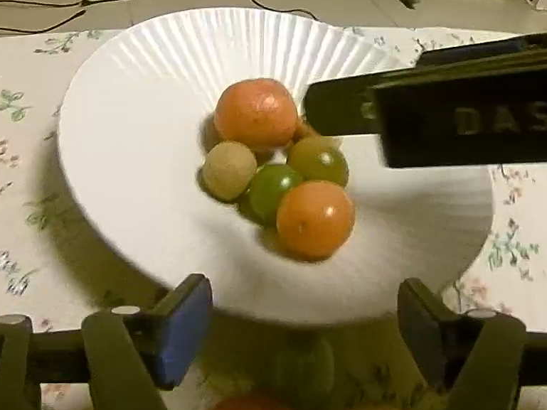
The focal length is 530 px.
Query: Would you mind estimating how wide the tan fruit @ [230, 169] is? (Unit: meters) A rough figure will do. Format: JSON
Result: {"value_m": 0.02}
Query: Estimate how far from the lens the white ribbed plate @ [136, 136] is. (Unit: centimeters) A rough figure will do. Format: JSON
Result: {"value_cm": 24}
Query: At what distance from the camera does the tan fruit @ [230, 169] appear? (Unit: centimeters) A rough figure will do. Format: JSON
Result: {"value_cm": 24}
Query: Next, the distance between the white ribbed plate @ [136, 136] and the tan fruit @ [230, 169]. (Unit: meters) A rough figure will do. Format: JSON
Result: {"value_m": 0.05}
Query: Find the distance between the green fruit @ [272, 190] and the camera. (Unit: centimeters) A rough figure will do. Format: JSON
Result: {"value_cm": 24}
